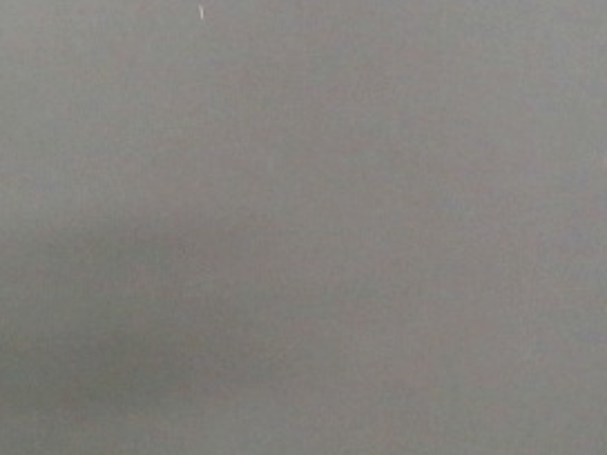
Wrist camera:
Estimate the camera's range to the spot at (353, 123). Give it in inches.
Answer: Close to 22.1 inches.
How far from the camera would you say the spot at (525, 346) is, in inches?
Answer: Looks like 23.8 inches.
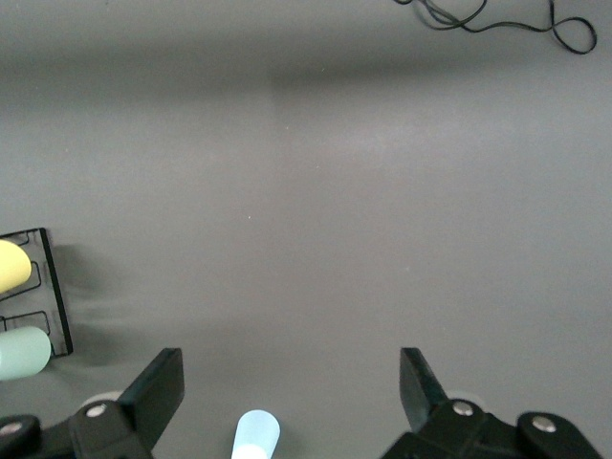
Estimate the camera's range to the spot at (447, 65). Give it in inches.
Answer: Close to 23.2 inches.
How far from the camera would you say the spot at (544, 273) is, in inches?
Answer: Looks like 24.2 inches.
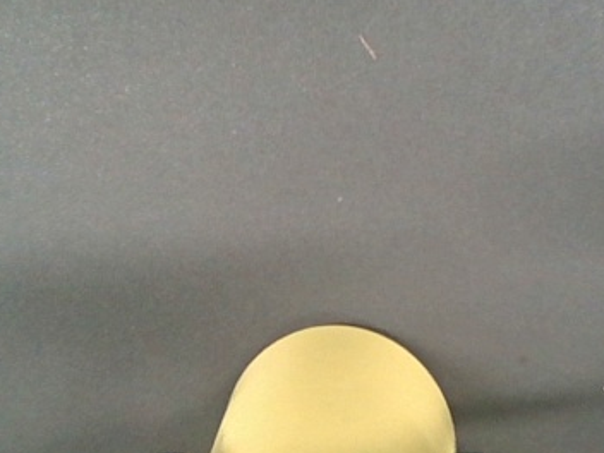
Estimate the camera's range to the spot at (556, 263). Give it in inches.
Answer: Close to 7.1 inches.
How far from the camera would you say the spot at (124, 42) is, in inches?
Answer: Looks like 7.3 inches.
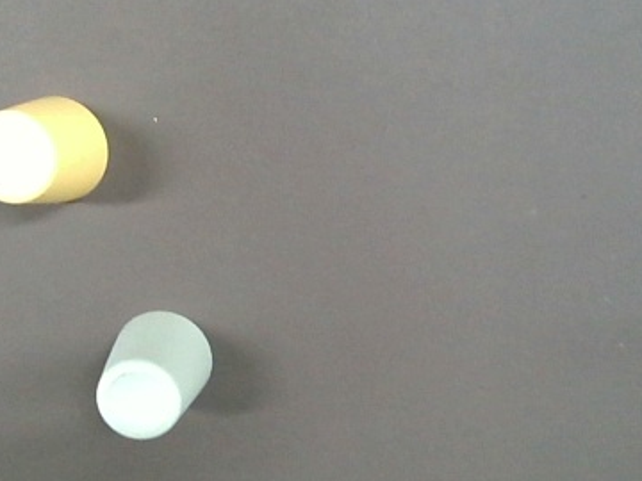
Estimate the camera's range to the spot at (266, 257). Give it in inches.
Answer: Close to 20.1 inches.
How far from the camera would you say the spot at (100, 72) is, in inches?
Answer: Looks like 18.9 inches.
